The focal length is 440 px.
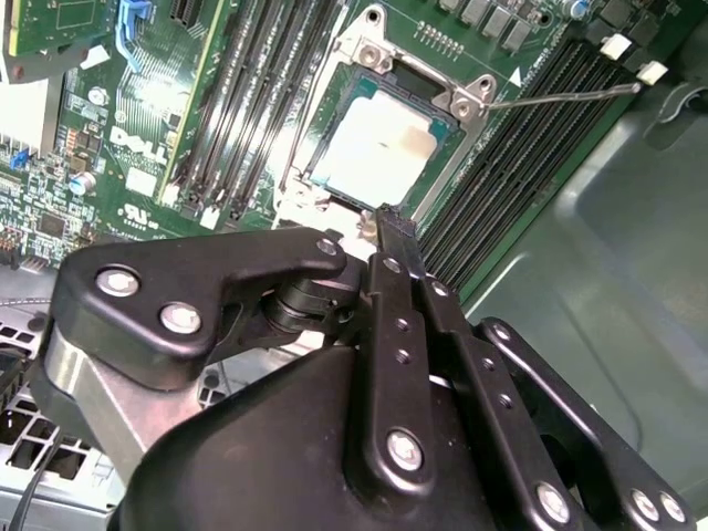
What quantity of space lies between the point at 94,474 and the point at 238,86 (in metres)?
0.21

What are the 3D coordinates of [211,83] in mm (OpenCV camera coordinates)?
(-58, -73, 178)

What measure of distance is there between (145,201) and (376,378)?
7.40 inches

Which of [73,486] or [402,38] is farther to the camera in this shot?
[73,486]

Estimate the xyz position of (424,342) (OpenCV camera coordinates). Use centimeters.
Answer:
(1.5, 1.7, 9.4)

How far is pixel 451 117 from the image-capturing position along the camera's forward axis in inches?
7.63

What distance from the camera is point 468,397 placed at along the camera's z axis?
0.09 m

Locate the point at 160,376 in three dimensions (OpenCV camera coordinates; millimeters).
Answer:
(-30, 18, 68)

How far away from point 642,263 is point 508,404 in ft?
0.38

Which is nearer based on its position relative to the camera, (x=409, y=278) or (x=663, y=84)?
(x=409, y=278)

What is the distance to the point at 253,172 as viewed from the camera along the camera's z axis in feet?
0.68

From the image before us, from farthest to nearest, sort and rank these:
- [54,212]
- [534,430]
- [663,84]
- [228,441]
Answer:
[54,212] > [663,84] > [534,430] > [228,441]

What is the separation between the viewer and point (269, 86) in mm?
187

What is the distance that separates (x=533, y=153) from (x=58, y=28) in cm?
19.0

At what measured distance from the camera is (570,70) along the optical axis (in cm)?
18.5

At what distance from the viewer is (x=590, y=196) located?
0.673ft

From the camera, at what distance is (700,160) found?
16.1 cm

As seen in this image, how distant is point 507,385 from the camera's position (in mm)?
93

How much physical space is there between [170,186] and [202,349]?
144mm

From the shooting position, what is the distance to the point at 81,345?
2.72 inches

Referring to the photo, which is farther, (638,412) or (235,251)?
(638,412)

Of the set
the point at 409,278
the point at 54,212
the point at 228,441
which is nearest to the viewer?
the point at 228,441

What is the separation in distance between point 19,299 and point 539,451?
0.31 meters
